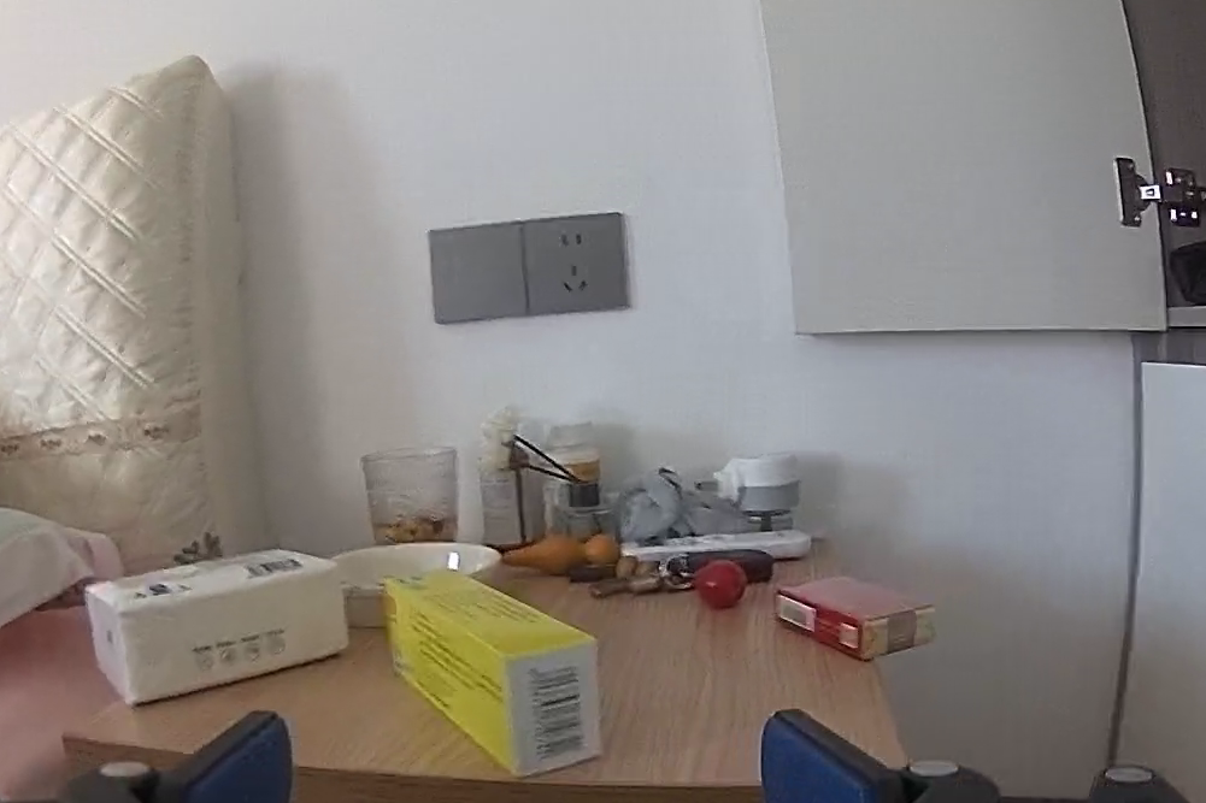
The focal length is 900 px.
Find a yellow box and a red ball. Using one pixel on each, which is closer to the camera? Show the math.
Yellow box: pixel (513, 675), depth ≈ 33.3 cm
Red ball: pixel (722, 583), depth ≈ 54.2 cm
Compare the depths: 33.3 < 54.2
Closer: yellow box
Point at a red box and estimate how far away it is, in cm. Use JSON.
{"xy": [862, 620], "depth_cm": 42.9}
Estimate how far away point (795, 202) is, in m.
0.680
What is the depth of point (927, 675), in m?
0.747
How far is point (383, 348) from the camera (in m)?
0.793
